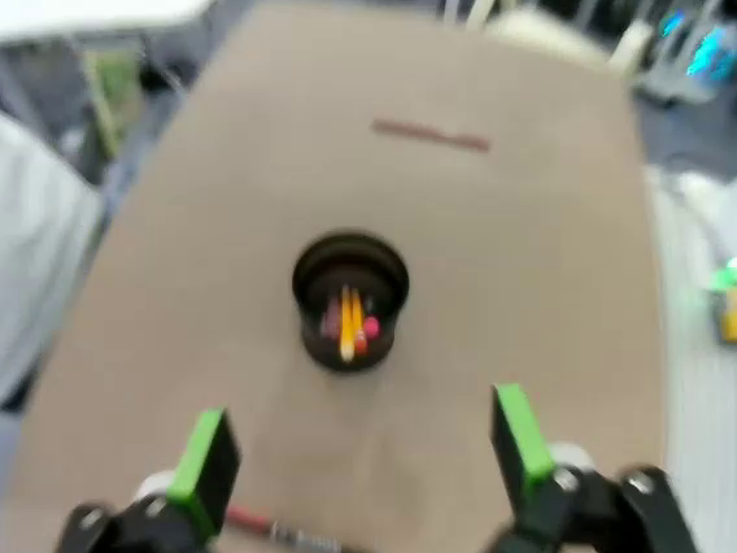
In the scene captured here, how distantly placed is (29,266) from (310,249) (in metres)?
0.381

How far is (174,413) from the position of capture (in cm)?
36.8

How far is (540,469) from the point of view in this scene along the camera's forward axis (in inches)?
3.90

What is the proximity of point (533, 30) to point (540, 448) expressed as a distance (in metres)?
1.243

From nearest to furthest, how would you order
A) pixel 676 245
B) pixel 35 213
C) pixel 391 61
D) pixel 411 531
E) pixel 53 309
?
pixel 411 531 < pixel 35 213 < pixel 53 309 < pixel 391 61 < pixel 676 245

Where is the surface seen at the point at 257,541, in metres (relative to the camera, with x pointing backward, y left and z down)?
(-0.325, 0.087, 0.210)

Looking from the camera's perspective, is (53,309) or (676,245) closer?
(53,309)

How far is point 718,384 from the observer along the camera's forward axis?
543 mm

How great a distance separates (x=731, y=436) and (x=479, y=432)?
46.2 cm

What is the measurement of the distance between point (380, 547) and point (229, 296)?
0.257 m

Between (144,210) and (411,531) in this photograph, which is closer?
(411,531)

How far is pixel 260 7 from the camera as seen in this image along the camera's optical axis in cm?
66.2

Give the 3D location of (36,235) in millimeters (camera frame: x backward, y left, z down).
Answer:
(-465, 396, -49)

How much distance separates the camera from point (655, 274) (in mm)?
461

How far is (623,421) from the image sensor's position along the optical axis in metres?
0.384

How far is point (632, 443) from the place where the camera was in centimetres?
37.4

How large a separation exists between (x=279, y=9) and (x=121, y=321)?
54.2cm

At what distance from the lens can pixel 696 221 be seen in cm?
67.1

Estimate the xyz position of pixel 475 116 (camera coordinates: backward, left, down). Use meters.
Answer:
(-0.554, -0.134, -0.199)

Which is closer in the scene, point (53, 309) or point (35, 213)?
point (35, 213)

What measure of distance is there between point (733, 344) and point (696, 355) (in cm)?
9.2

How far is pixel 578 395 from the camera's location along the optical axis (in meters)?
0.395

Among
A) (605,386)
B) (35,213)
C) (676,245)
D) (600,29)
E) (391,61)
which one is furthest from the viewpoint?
(600,29)
